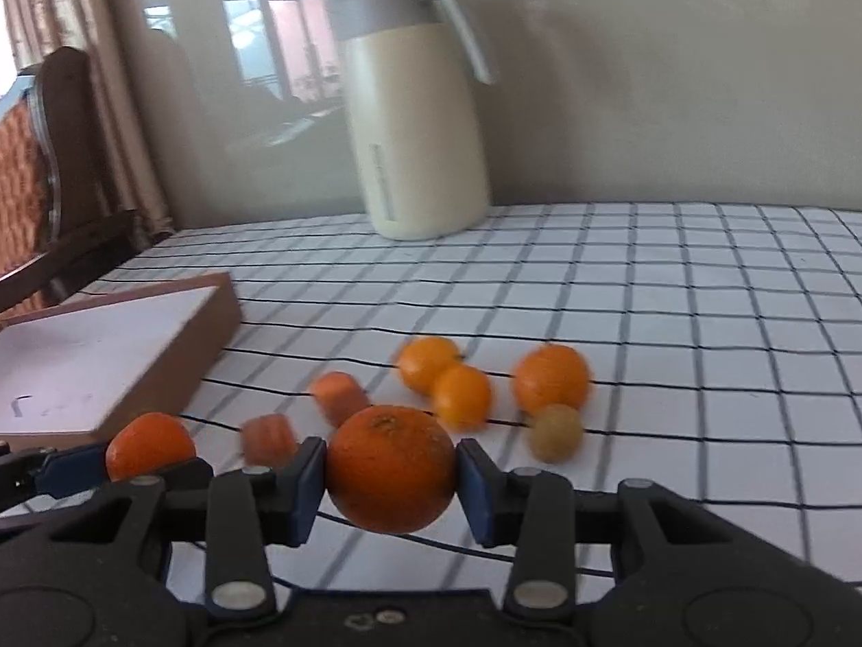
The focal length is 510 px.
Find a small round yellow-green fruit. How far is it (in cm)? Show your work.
Position in the image: (554, 427)
Edge pixels: (556, 403), (556, 463)
Apparent size = 463 − 403 = 60 px
True size ≈ 2.6 cm
Distance from the camera = focal length × true size ÷ apparent size = 510 × 2.6 ÷ 60 = 22.1 cm
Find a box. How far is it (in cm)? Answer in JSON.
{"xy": [66, 375], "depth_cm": 40.5}
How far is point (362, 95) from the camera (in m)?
0.46
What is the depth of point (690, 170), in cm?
47.0
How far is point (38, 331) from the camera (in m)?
0.47
